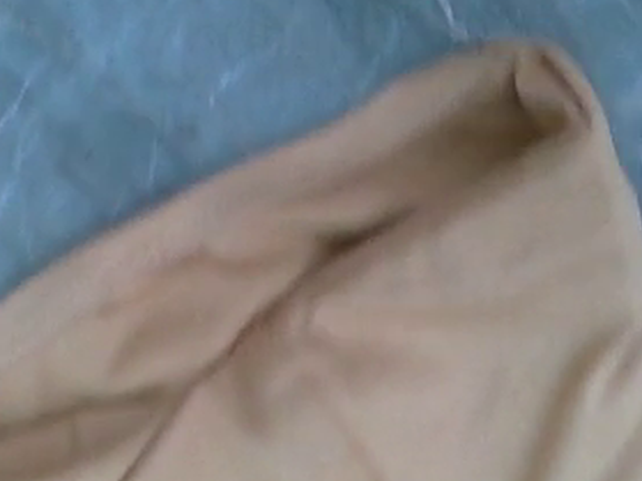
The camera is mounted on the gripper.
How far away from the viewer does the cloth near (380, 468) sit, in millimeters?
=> Its depth is about 206 mm.
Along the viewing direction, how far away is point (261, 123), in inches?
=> Around 8.1 in.
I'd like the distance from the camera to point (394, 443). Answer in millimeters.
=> Roughly 205 mm from the viewpoint.
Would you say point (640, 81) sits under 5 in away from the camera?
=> no
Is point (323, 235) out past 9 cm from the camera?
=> yes
